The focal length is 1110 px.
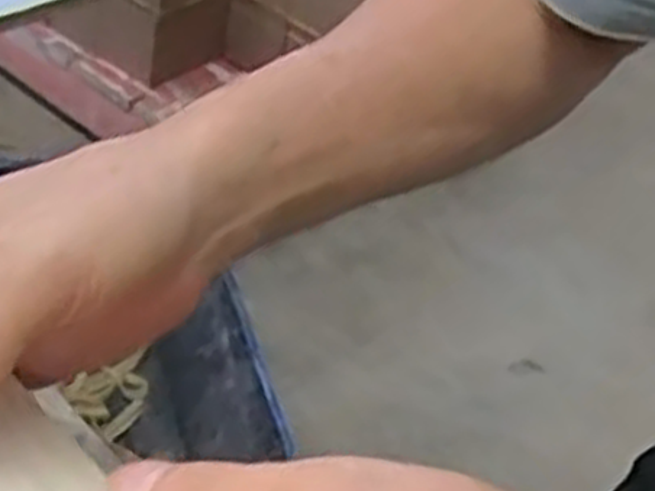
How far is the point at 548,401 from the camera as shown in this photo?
143.1cm

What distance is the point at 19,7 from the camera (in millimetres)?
563

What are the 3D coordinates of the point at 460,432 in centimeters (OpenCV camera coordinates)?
(15.7, 23.0, 137.7)

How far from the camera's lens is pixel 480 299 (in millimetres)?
1426

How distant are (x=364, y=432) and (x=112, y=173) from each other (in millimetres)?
1045

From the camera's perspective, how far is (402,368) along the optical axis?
135.6 cm

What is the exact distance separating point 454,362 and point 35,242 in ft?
3.82

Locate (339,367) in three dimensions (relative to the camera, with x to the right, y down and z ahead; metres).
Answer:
(0.011, 0.143, 1.300)

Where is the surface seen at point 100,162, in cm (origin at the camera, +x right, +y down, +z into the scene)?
(-6.0, -2.2, 28.6)

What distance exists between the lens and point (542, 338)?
144.8 centimetres

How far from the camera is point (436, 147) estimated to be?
0.39 metres

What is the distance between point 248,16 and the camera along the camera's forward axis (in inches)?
62.23

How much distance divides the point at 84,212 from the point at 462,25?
16.9 centimetres

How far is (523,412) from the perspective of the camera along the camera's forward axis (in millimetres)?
1413

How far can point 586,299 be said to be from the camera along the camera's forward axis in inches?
58.37

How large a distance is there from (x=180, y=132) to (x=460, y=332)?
1.13m
